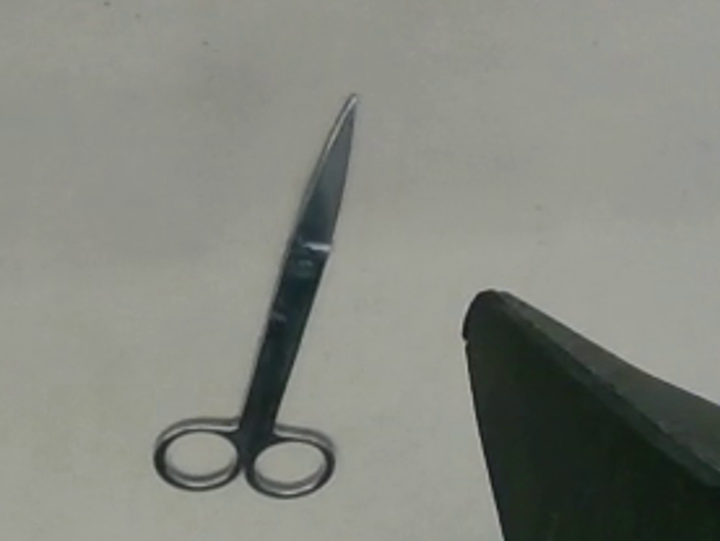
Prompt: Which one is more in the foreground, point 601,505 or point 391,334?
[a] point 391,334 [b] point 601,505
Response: [b] point 601,505

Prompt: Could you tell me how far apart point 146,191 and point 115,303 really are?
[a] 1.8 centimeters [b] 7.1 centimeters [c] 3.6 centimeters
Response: [c] 3.6 centimeters

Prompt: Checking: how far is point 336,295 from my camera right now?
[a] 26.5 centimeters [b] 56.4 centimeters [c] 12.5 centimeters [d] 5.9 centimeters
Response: [a] 26.5 centimeters

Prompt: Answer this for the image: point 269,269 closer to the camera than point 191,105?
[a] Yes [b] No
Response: [b] No

